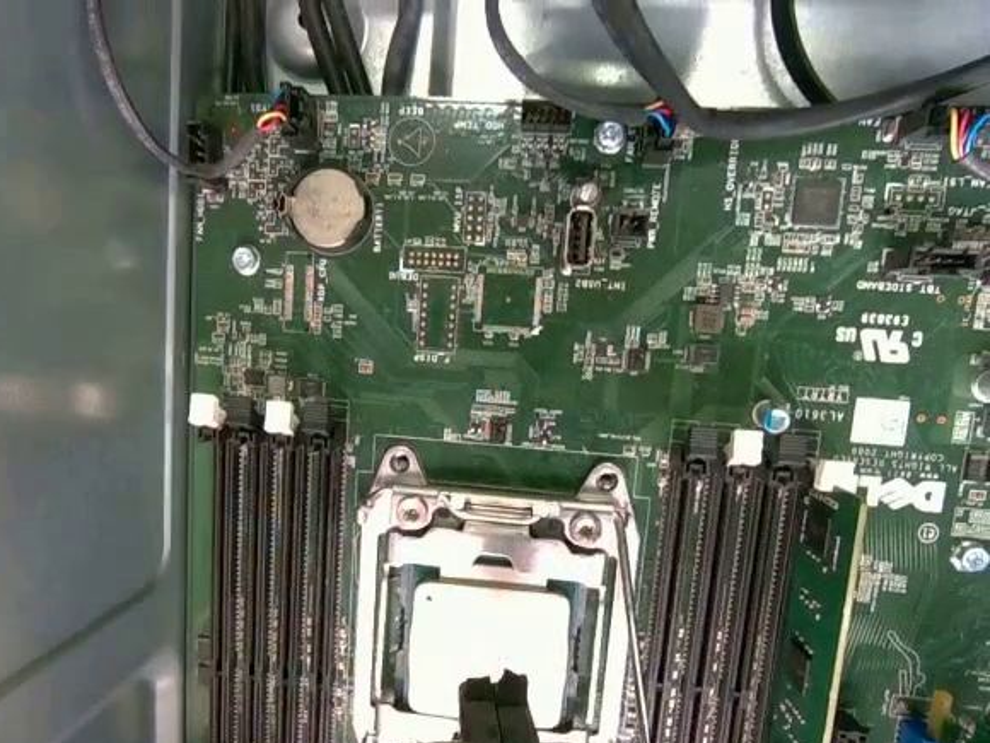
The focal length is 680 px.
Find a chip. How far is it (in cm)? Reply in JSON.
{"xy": [816, 197], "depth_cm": 16.5}
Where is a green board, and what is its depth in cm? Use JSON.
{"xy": [449, 325], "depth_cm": 18.1}
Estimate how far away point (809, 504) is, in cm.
16.5
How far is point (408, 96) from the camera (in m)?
0.19
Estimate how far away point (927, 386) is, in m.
0.17
